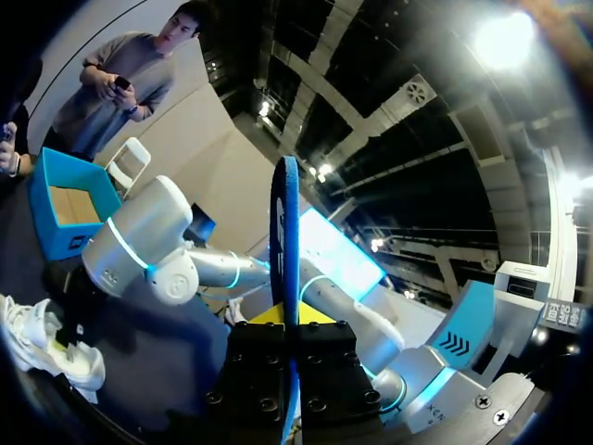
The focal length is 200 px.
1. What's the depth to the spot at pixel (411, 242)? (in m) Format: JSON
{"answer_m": 6.146}
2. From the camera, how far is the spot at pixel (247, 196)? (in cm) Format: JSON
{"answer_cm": 230.6}
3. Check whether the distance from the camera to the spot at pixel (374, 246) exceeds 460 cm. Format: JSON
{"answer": true}
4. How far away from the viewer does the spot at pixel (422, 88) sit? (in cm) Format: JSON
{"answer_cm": 247.8}
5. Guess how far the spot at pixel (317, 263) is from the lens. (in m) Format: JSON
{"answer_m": 1.790}
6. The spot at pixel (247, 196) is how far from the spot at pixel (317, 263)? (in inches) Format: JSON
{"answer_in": 46.2}
